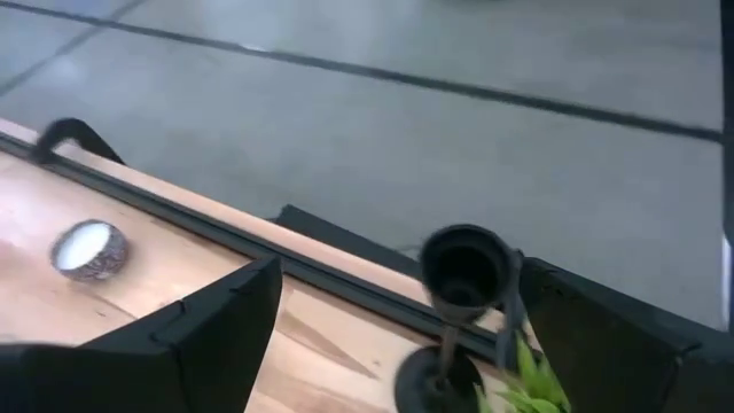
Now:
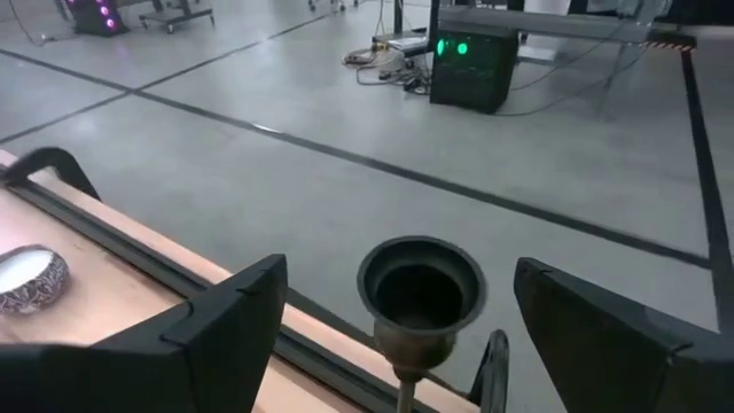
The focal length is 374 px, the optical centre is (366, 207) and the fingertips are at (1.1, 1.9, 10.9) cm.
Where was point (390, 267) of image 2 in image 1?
[438, 251]
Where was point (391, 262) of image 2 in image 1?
[440, 246]
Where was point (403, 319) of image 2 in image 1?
[447, 284]
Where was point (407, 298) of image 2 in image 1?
[452, 270]
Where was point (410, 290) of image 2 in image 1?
[454, 264]
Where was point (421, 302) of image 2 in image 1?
[463, 271]
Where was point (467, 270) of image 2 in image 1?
[498, 249]
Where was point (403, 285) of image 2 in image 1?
[448, 261]
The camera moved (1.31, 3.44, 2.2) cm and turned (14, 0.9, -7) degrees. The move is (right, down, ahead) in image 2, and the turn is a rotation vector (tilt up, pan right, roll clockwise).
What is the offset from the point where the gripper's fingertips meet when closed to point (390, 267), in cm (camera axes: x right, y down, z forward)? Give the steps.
Match in image 1: (438, 251)
Lens distortion: small
Corrected for the turn = (438, 251) rotated by (-14, -0.9, 7) degrees = (424, 357)
Parallax in y = 357 - 267 = 90 px
Pixels from centre = 357 - 207 = 150 px
Depth = (focal length * move down - pixels from centre * move ahead) / parallax = (374 * 3.44 - 150 * 2.2) / 90 = (1286.56 - 330) / 90 = 956.56 / 90 = 10.6 cm
Right of the camera = (x - centre x) * depth / focal length = (390 - 366) * 10.6 / 374 = 0.7 cm
Down from the camera = (y - centre y) * depth / focal length = (267 - 207) * 10.6 / 374 = 1.7 cm
Offset = (right, down, depth) - fingertips = (0.7, 1.7, 10.6) - (1.1, 1.9, 10.9) = (-0.4, -0.2, -0.3) cm
Between the fingers? yes
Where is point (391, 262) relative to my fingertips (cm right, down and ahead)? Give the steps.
Match in image 1: (440, 246)
Lens distortion: small
Corrected for the turn = (440, 246) rotated by (-14, -0.9, 7) degrees = (427, 351)
Parallax in y = 351 - 262 = 89 px
Pixels from centre = 351 - 207 = 144 px
Depth = (focal length * move down - pixels from centre * move ahead) / parallax = (374 * 3.44 - 144 * 2.2) / 89 = (1286.56 - 316.8) / 89 = 969.76 / 89 = 10.9 cm
Right of the camera = (x - centre x) * depth / focal length = (391 - 366) * 10.9 / 374 = 0.7 cm
Down from the camera = (y - centre y) * depth / focal length = (262 - 207) * 10.9 / 374 = 1.6 cm
Offset = (right, down, depth) - fingertips = (0.7, 1.6, 10.9) - (1.1, 1.9, 10.9) = (-0.4, -0.3, 0.0) cm
Between the fingers? yes
